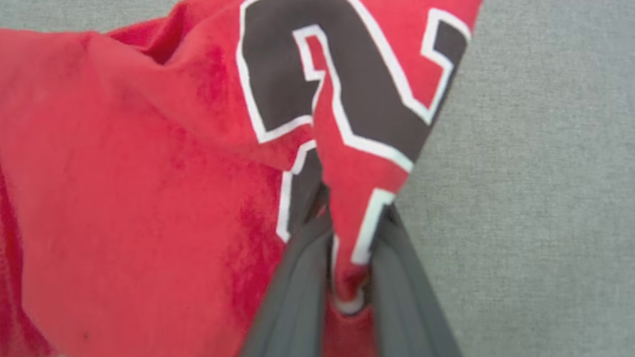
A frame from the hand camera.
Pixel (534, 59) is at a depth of 18 centimeters.
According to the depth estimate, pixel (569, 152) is 17 centimeters from the camera.
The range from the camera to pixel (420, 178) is 17 centimeters.
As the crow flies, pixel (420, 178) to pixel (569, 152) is 9 centimeters.
